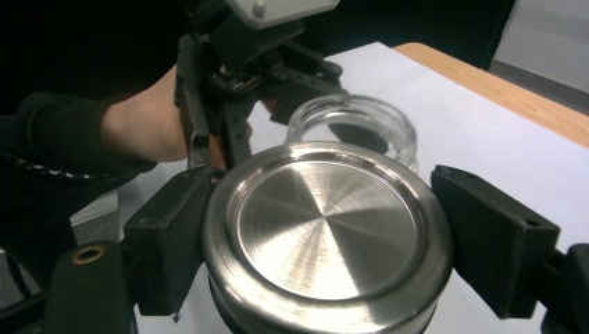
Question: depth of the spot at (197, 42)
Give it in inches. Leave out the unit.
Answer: 6.3

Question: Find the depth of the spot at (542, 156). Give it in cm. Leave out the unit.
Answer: 33.6

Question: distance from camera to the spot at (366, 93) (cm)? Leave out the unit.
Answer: 46.1

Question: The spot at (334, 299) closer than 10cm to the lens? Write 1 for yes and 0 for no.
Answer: 1

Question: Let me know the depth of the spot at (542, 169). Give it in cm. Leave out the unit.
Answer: 32.3

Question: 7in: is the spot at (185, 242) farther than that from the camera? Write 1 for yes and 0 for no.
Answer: 0

